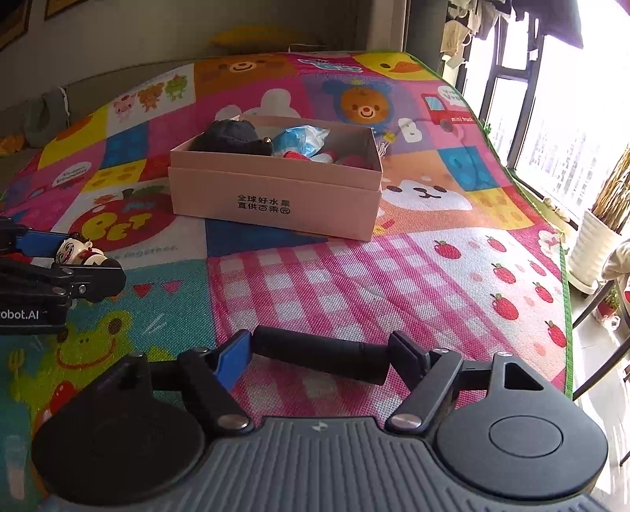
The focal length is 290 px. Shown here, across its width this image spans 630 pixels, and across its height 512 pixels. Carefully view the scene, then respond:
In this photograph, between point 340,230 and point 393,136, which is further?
point 393,136

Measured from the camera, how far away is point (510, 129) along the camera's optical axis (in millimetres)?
2190

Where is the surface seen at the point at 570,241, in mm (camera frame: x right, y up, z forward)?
(1646, 159, 1399)

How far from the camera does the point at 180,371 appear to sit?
7.9 cm

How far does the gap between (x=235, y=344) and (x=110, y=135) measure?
54.4 cm

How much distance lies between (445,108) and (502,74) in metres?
2.763

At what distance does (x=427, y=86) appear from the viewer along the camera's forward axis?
1.627 feet

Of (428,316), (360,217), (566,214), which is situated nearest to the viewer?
(428,316)

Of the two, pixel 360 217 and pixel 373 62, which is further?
pixel 373 62

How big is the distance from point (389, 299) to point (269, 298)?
85 mm

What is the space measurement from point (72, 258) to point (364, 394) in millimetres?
196

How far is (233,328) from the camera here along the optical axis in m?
0.176

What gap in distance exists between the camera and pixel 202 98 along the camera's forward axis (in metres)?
0.434

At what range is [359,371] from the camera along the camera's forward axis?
124 millimetres

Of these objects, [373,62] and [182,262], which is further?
[373,62]

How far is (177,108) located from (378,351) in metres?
0.525

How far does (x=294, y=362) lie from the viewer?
137 mm

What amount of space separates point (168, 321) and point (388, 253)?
0.615 feet

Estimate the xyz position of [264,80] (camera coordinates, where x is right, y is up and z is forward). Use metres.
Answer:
(-0.098, 0.328, 0.442)

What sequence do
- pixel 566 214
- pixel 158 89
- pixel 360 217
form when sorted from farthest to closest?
pixel 566 214 > pixel 158 89 > pixel 360 217

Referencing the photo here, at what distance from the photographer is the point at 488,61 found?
2.183 metres

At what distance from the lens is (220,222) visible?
269 millimetres

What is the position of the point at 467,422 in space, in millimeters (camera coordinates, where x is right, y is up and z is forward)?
(32, -33, 50)
